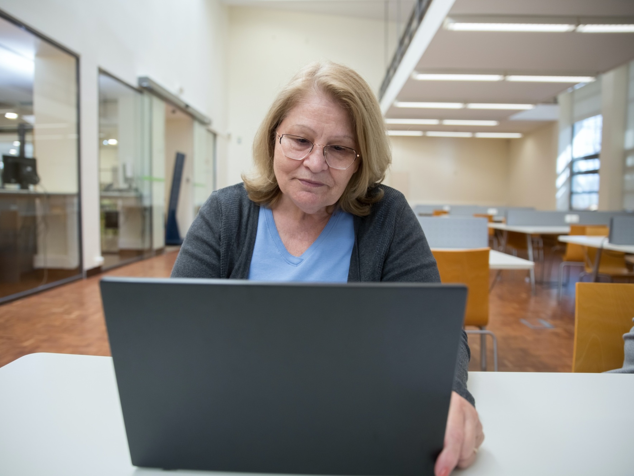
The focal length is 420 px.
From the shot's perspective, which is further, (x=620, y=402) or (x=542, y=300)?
(x=542, y=300)

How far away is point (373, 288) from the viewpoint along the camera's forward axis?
0.37 meters

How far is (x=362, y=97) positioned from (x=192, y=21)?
9363 mm

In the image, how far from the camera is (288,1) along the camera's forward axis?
1193cm

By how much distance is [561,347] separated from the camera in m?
2.97

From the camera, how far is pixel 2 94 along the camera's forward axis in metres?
3.78

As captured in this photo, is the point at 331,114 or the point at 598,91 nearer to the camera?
the point at 331,114

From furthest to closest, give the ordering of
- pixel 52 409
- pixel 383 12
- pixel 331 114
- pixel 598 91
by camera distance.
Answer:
pixel 383 12 > pixel 598 91 > pixel 331 114 > pixel 52 409

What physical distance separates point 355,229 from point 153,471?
0.68 metres

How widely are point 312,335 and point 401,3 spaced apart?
13.6m

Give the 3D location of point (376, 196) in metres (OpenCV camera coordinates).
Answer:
(0.15, -0.10, 1.04)

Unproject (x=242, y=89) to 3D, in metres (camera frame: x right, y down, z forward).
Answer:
(-2.22, -4.41, 12.45)

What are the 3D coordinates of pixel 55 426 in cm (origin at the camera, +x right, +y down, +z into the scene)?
(-36, 26, 57)

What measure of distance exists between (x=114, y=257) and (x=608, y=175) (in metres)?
9.28

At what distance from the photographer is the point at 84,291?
4.20 m

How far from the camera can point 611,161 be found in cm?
856

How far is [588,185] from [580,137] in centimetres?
123

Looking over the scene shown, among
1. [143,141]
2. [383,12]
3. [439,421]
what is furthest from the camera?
[383,12]

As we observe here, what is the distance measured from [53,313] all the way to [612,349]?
12.2 feet

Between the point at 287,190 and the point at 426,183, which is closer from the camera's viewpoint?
the point at 287,190

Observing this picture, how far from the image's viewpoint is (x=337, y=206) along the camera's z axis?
108 cm

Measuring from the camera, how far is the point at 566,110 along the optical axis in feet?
34.8

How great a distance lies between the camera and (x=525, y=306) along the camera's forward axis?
4.12 meters
